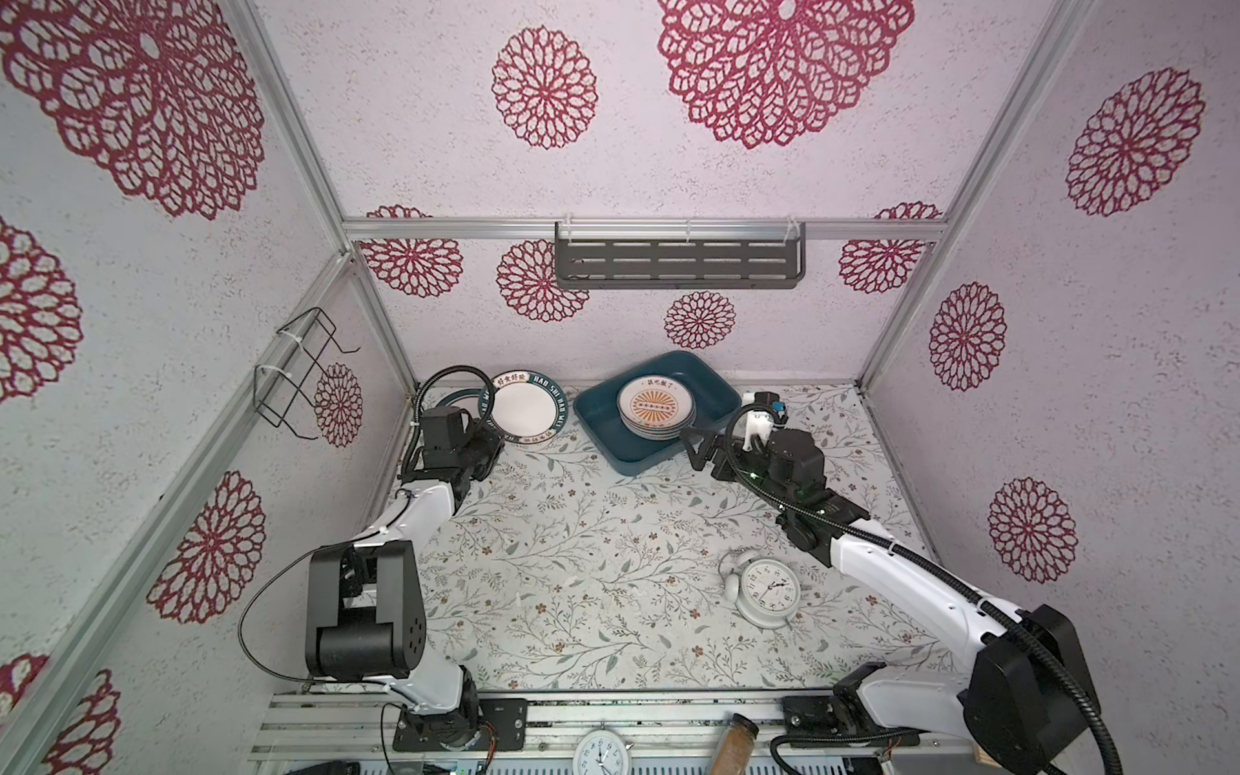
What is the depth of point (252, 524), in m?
0.74
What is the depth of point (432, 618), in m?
0.86
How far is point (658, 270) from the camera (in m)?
0.96
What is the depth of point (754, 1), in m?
0.71
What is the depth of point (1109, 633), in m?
0.67
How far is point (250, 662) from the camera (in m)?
0.43
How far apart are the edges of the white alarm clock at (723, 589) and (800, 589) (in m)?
0.14
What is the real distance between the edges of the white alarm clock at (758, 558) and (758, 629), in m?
0.12
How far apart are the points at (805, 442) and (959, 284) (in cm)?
63.4
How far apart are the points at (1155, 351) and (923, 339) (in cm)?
47.6
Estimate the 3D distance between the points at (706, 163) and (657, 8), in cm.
23.9
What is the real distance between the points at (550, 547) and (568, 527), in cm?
5.5
